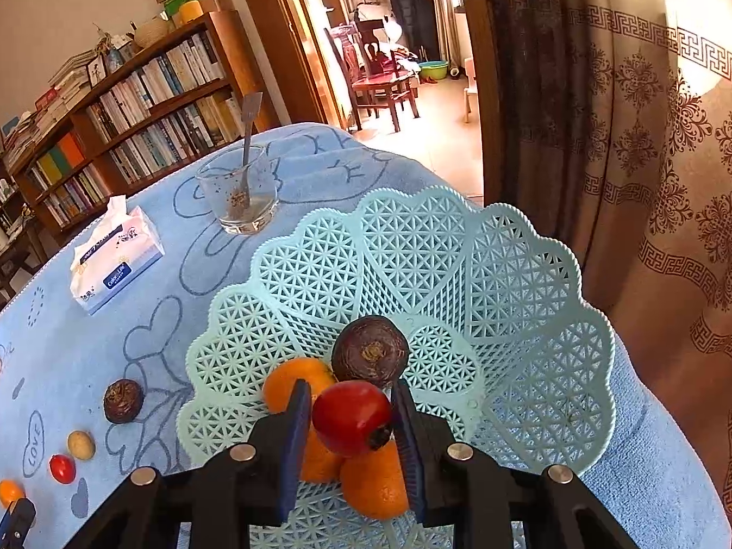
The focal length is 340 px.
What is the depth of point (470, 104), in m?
2.37
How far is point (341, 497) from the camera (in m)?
0.15
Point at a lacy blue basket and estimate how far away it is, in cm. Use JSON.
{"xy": [513, 356], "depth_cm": 15.9}
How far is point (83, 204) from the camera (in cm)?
136.7
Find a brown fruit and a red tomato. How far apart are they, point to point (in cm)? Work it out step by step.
Brown fruit: at (371, 351), depth ≈ 17.2 cm
Red tomato: at (352, 412), depth ≈ 10.8 cm
Offset across the image ≈ 1.6 cm
Depth offset = 17.2 - 10.8 = 6.4 cm
Total distance = √(offset across the image² + depth offset²) = √(1.6² + 6.4²) = 6.6 cm
